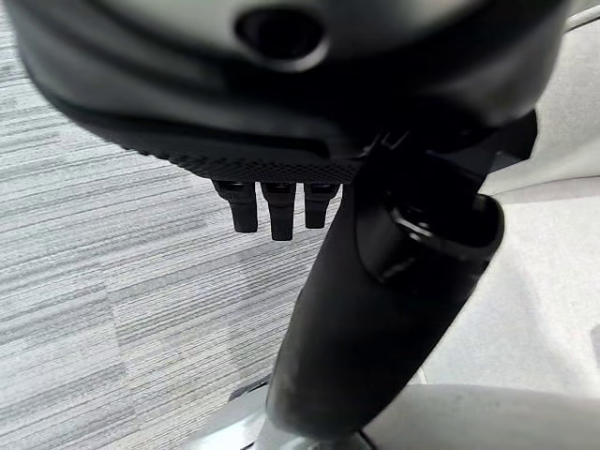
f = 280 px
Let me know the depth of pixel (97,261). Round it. The depth is 60 cm.
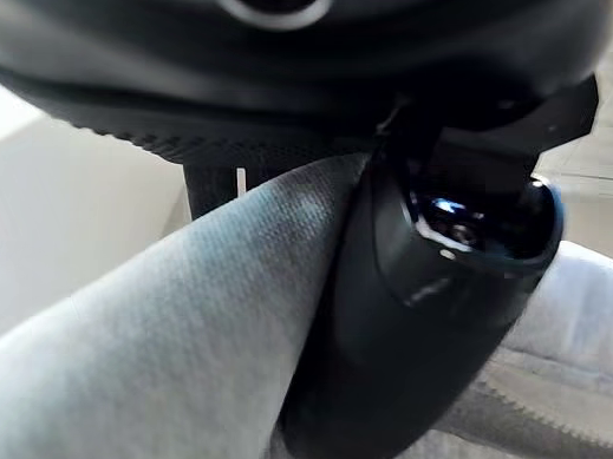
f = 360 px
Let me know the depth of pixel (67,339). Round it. The depth is 7 cm.
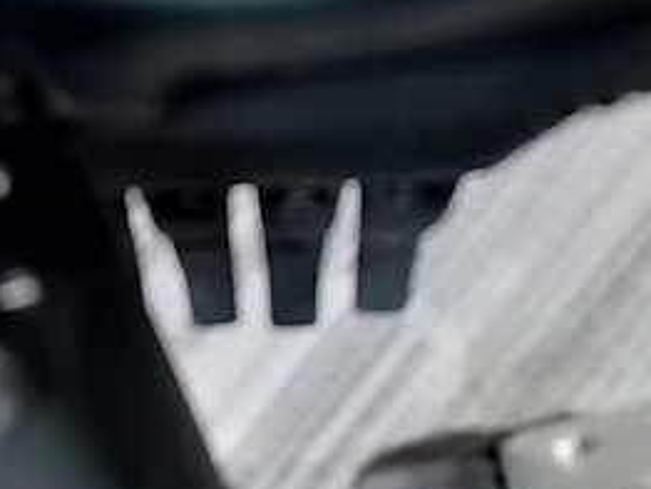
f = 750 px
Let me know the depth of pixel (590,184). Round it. The depth is 62 cm.
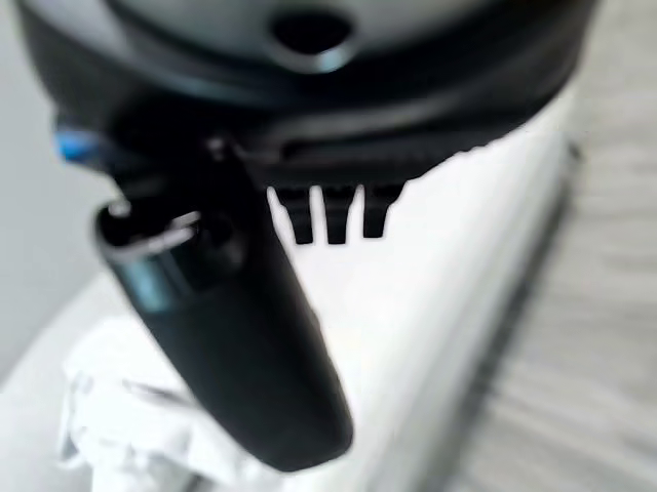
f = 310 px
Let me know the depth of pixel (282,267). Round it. The depth is 7 cm.
